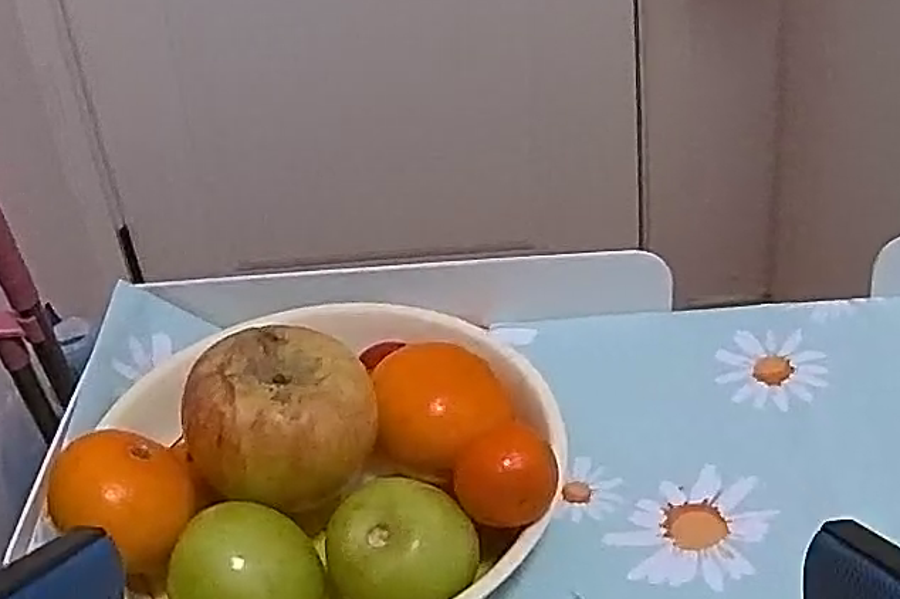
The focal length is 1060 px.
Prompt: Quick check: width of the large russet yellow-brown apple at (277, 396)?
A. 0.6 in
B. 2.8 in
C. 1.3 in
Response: B.

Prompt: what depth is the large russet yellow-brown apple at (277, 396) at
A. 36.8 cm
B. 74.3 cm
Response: A.

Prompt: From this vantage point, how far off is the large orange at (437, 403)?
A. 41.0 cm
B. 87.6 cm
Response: A.

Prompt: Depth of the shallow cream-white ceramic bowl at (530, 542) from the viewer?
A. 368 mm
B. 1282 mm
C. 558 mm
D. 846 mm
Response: A.

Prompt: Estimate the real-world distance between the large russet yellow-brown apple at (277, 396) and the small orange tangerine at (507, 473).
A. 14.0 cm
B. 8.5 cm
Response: B.

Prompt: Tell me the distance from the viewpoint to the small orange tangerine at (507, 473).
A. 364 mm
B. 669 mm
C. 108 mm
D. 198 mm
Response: A.

